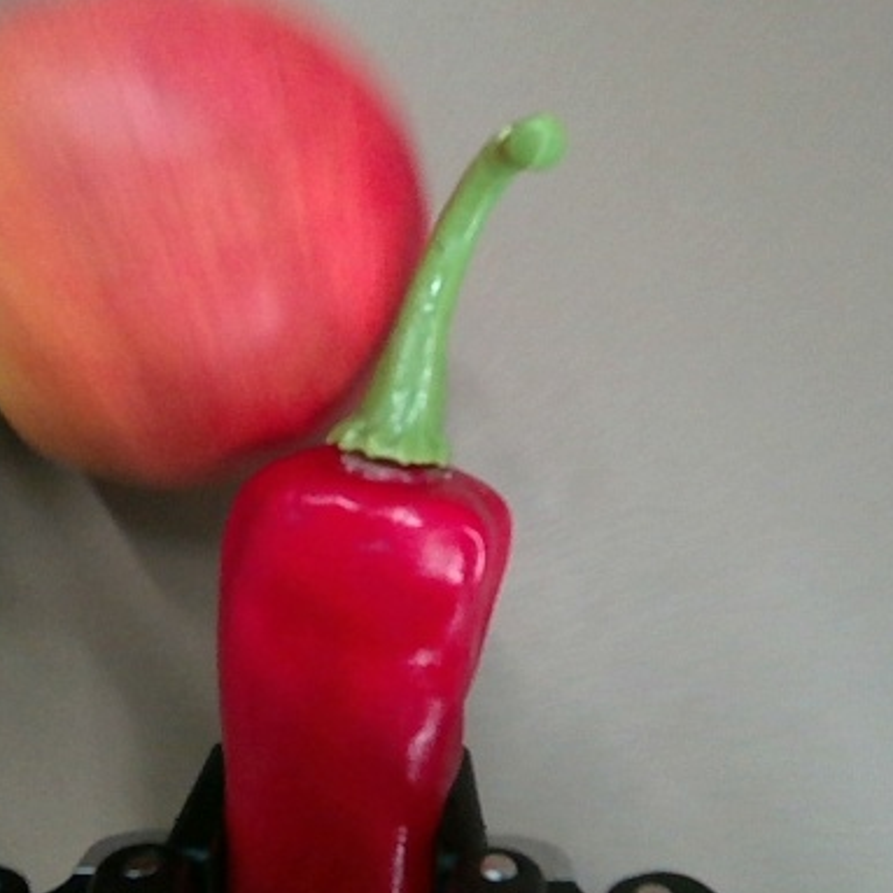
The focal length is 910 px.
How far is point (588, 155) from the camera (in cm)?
18.9
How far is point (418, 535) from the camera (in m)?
0.11
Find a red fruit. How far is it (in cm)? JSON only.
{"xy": [164, 185], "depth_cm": 10.8}
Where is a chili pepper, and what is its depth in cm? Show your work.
Position in the image: (367, 551)
Endpoints: (224, 555), (494, 592)
Span in pixels = √((494 − 224)² + (592 − 555)²) = 273 px
Actual span ≈ 3.4 cm
Depth = focal length × actual span ÷ span in pixels = 910 × 3.4 ÷ 273 = 11.3 cm
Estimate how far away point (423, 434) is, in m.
0.11
